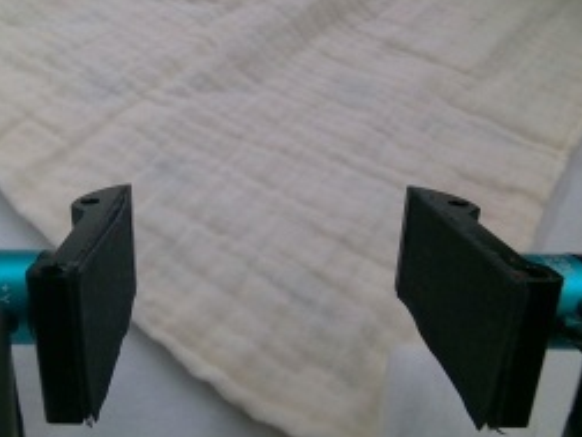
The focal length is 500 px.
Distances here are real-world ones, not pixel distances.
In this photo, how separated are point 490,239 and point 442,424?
7.0 cm

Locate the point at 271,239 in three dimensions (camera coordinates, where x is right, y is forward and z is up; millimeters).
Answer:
(-7, 156, -6)

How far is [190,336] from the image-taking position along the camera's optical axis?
0.435ft

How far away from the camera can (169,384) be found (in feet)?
0.409

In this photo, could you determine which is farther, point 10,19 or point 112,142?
point 10,19

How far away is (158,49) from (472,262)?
16.1cm

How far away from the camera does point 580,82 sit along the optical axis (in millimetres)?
236

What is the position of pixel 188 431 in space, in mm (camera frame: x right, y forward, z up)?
(-25, 120, -51)

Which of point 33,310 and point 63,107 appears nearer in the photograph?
point 33,310

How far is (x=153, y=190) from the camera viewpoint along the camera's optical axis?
6.20 inches

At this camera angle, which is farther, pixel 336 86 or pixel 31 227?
pixel 336 86

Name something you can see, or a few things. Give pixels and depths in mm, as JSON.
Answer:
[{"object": "cloth", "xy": [273, 130], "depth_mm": 183}]

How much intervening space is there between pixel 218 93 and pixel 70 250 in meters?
0.129

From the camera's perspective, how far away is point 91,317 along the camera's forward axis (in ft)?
0.232

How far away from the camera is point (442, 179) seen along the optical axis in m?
0.185

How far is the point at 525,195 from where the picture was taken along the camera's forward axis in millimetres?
188

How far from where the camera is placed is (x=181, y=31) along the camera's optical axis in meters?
0.208

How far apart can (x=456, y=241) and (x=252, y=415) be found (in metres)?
0.069
